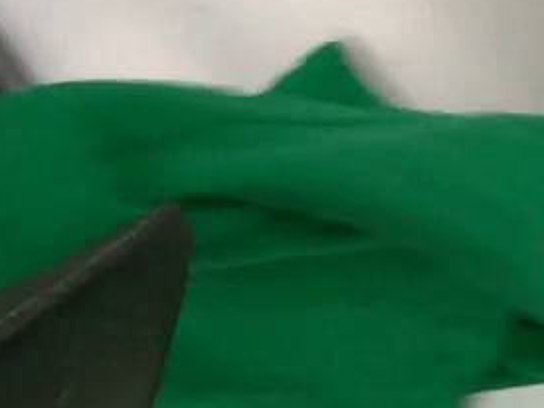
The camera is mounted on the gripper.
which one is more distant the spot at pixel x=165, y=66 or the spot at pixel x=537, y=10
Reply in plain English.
Probably the spot at pixel x=165, y=66.

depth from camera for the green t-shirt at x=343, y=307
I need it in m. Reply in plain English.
Roughly 0.395m from the viewpoint.

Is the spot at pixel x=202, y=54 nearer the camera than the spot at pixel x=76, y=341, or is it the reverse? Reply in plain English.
The spot at pixel x=76, y=341 is closer.

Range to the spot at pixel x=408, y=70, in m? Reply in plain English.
I'd estimate 0.412m.

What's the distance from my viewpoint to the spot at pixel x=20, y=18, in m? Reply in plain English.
Its depth is about 0.584m.

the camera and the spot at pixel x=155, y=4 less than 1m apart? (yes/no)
Yes.

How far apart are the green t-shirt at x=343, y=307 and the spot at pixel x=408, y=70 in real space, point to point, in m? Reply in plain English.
They're about 0.131m apart.

